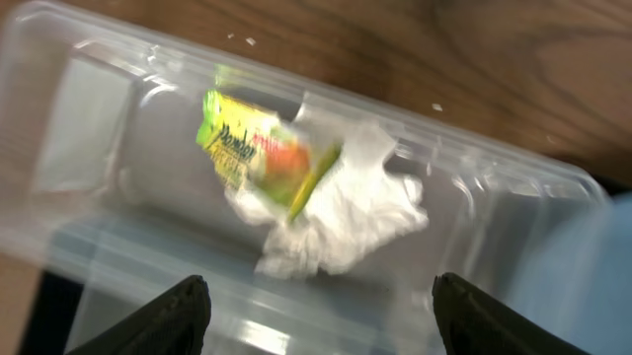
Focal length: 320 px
- distance camera the surface at 461,245
[centimeters] Roughly is fine.
- 25 centimeters
- Estimate depth: the surface at 112,64. [centimeters] Roughly is fine.
- 23 centimeters
- Estimate depth: the surface at 186,149. [centimeters] Roughly is fine.
- 27 centimeters
- The surface at 281,180 is how far from the camera in centimeters? Roughly is fine.
- 23 centimeters
- Is the separation between the surface at 331,97 and the camera under 20 centimeters?
- Nope
